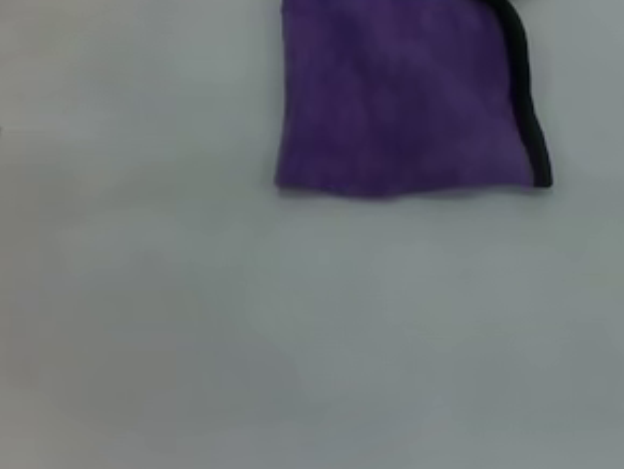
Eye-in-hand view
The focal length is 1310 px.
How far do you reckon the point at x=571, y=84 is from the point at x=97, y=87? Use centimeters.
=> 20.9 centimeters
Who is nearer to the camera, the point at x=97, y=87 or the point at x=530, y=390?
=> The point at x=530, y=390
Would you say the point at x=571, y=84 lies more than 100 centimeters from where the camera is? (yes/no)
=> No
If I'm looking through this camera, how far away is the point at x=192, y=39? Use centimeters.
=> 59.9 centimeters
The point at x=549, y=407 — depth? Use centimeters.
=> 49.5 centimeters
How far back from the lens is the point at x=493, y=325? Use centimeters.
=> 51.5 centimeters
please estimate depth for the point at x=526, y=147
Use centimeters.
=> 54.5 centimeters
